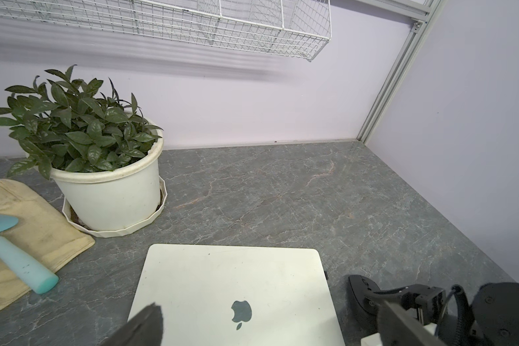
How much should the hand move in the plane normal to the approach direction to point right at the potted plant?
213 millimeters to the left and 12 millimeters up
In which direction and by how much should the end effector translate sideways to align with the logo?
36 millimeters to the left
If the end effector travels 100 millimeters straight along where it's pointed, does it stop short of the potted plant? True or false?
true
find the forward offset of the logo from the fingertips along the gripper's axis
165 millimeters
